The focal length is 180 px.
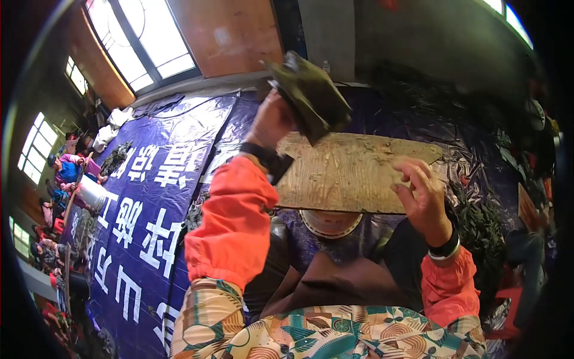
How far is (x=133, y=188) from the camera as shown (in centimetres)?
126.5

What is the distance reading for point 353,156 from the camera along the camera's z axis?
1.921 ft

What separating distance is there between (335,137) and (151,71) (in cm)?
279.2

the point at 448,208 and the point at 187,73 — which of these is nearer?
the point at 448,208

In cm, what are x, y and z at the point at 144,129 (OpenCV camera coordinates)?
(-184.3, -63.9, 174.7)

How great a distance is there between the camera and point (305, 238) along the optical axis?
0.85 metres

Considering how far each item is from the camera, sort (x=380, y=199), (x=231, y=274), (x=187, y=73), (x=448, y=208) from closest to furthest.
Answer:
(x=231, y=274)
(x=448, y=208)
(x=380, y=199)
(x=187, y=73)

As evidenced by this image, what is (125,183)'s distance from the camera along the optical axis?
1320 mm

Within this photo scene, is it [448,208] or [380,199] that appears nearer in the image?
[448,208]

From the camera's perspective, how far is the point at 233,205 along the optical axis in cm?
27.1

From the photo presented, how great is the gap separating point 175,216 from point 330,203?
1026 millimetres

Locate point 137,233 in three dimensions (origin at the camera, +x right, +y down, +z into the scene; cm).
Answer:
(-116.4, 41.4, 101.4)

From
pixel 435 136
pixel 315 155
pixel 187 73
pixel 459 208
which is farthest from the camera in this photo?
pixel 187 73

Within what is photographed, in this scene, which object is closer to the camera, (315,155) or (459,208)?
(315,155)

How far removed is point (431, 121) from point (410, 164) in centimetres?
135.0

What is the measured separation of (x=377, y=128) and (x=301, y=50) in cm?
96.2

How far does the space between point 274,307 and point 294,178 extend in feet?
1.24

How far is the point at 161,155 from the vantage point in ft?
4.51

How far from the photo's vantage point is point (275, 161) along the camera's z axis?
1.206 ft

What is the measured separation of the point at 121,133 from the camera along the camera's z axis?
1886mm

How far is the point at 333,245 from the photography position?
81.8cm

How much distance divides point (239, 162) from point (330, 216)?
16.02 inches

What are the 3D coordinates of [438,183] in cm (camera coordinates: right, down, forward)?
(22.4, 0.5, 20.7)
